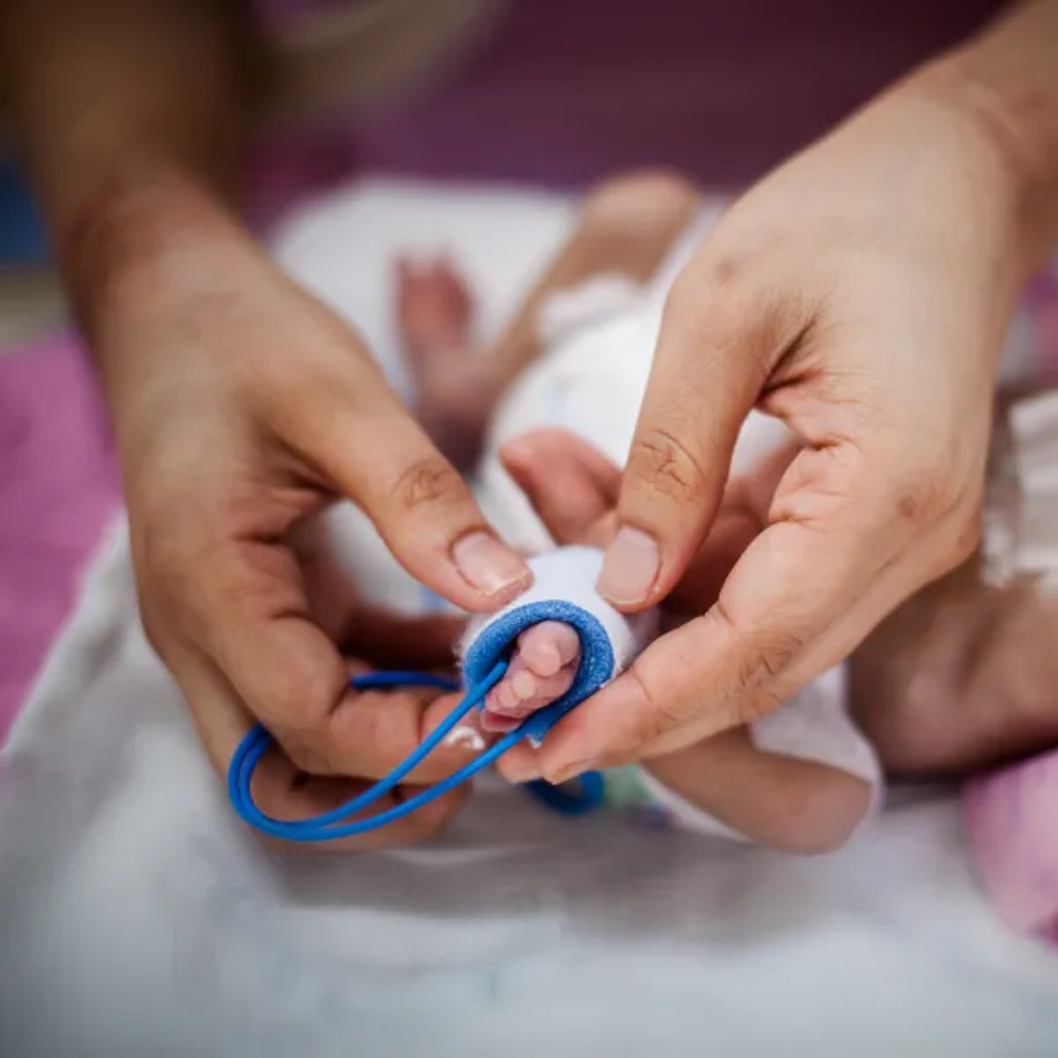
> Looking at this photo, what's the depth of the blue wire loop?
0.325 metres
